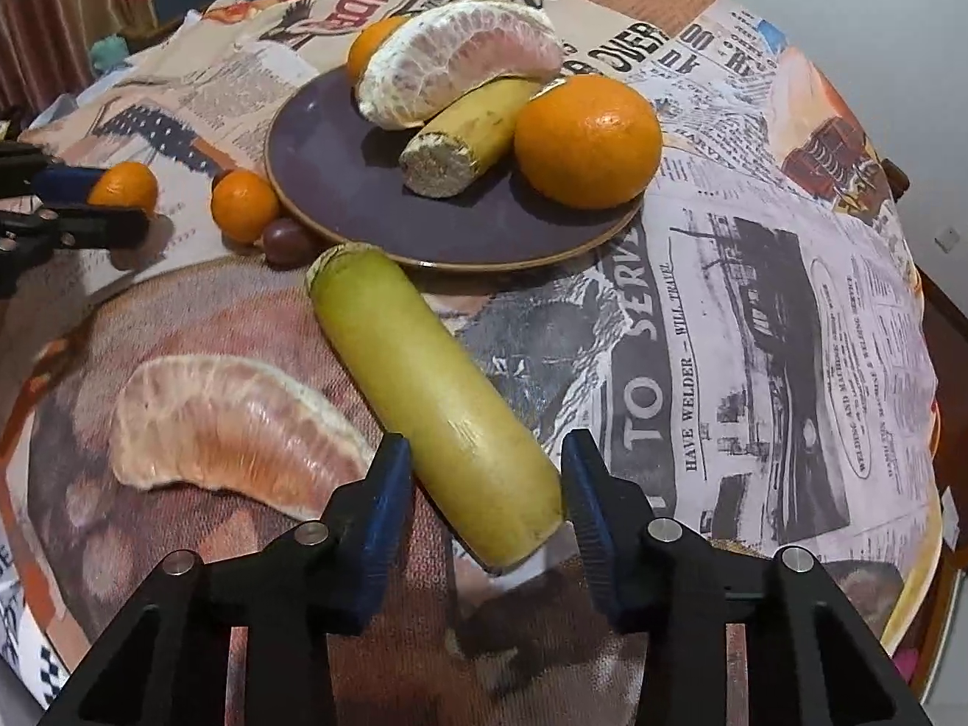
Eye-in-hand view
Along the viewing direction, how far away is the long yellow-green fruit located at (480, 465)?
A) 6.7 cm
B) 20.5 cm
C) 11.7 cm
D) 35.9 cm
C
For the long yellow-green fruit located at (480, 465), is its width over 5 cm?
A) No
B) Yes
A
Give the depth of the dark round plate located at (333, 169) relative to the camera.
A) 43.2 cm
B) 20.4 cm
B
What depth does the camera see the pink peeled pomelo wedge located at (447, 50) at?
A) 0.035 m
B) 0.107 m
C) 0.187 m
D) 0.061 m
C
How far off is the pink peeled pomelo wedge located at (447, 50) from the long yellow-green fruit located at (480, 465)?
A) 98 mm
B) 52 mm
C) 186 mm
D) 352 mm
C
